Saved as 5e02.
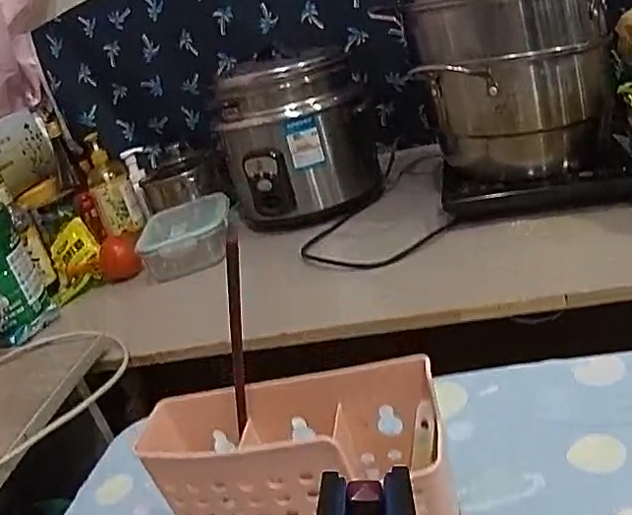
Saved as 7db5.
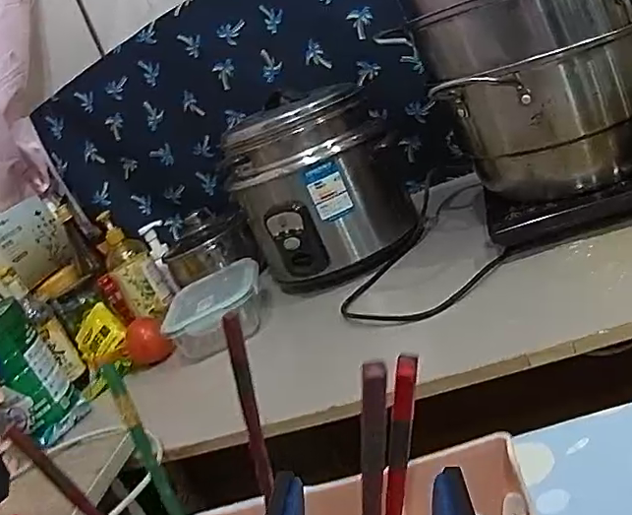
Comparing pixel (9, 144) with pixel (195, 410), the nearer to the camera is pixel (195, 410).
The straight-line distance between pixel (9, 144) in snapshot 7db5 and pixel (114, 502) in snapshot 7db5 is thirty-two inches.
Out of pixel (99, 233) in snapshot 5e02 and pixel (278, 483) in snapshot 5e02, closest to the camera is pixel (278, 483) in snapshot 5e02.
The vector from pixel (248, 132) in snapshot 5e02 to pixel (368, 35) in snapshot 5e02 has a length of fourteen inches.
